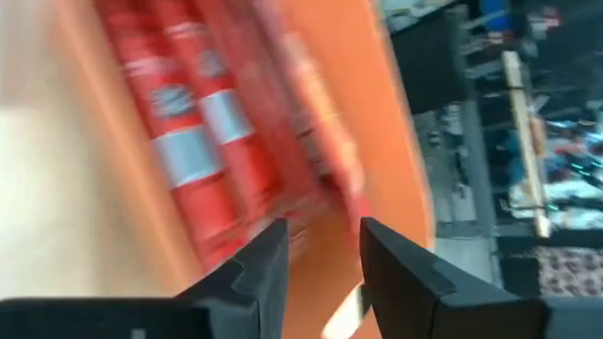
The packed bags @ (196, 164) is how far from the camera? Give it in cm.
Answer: 17.0
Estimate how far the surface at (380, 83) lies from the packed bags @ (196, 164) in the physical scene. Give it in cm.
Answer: 13.8
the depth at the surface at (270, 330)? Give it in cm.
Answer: 7.0
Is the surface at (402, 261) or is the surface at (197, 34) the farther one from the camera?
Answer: surface at (197, 34)
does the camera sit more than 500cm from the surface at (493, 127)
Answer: No.
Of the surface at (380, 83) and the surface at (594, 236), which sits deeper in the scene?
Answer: surface at (594, 236)
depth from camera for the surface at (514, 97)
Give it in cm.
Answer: 205.7
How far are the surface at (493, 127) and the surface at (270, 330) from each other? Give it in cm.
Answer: 249.2
